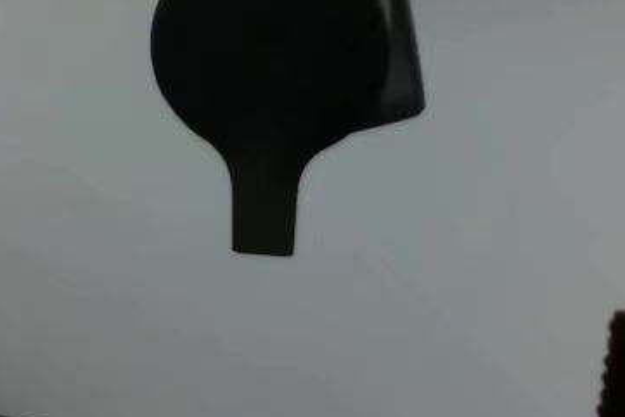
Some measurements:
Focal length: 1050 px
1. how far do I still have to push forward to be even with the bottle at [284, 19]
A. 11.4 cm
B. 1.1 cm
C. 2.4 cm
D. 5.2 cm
C. 2.4 cm
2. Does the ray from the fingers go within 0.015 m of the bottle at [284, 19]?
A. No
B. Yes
A. No
